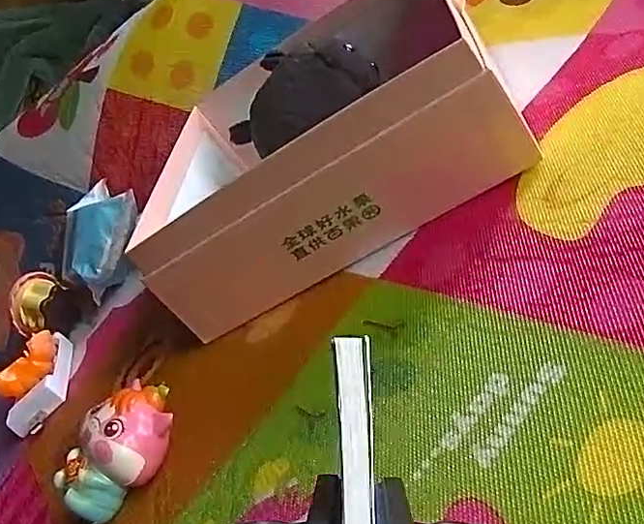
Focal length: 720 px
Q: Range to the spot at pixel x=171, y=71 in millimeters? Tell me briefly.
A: The spot at pixel x=171, y=71 sits 577 mm from the camera.
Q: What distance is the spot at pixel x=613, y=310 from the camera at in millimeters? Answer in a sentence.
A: Seen from the camera, the spot at pixel x=613, y=310 lies at a depth of 225 mm.
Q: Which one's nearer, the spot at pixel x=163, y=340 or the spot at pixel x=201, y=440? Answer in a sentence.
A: When the spot at pixel x=163, y=340 and the spot at pixel x=201, y=440 are compared by distance to the camera, the closer is the spot at pixel x=201, y=440.
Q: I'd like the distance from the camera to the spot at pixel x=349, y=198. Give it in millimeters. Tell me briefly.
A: The depth of the spot at pixel x=349, y=198 is 329 mm.
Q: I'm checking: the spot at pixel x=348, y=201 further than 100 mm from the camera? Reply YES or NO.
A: YES
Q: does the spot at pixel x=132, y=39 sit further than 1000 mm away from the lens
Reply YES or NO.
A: NO
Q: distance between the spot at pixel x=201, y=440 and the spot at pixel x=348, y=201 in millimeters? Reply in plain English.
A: Straight-line distance, the spot at pixel x=201, y=440 to the spot at pixel x=348, y=201: 129 mm.
